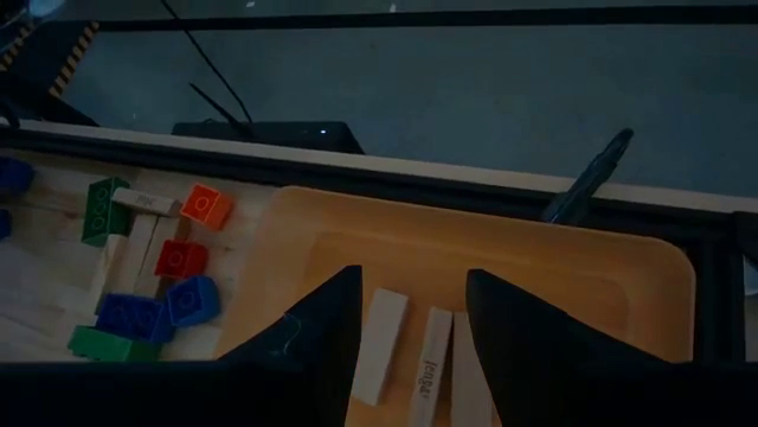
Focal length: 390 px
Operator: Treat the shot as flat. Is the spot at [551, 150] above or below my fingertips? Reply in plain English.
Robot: In the shot, the spot at [551, 150] is above the fingertips.
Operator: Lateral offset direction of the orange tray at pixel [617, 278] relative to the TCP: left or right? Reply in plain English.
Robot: In the photo, the orange tray at pixel [617, 278] is found to the right of the gripper.
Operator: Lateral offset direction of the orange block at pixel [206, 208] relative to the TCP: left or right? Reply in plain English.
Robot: In the photo, the orange block at pixel [206, 208] is found to the left of the gripper.
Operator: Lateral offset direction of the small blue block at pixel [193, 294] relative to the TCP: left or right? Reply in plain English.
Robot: In the photo, the small blue block at pixel [193, 294] is found to the left of the gripper.
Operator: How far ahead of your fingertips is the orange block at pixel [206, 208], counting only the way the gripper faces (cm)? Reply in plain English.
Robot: Moving straight along its axis, the tool tip reaches the level of the orange block at pixel [206, 208] after 23 cm.
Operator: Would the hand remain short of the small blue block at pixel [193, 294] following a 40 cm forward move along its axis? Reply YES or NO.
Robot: NO
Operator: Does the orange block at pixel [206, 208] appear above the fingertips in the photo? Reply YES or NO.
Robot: YES.
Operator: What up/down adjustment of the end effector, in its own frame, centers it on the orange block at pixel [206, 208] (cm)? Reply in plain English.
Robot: The up/down move of the end effector in its own frame that lines it up with the orange block at pixel [206, 208] is 6 cm down.
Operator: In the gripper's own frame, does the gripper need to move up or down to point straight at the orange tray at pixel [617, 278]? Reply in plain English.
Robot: To aim directly at the orange tray at pixel [617, 278], the end effector must shift, in its own frame, down.
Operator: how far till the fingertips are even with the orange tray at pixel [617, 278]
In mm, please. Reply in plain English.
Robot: Projected onto the approach axis, the distance from the fingertips to the orange tray at pixel [617, 278] comes to 129 mm.
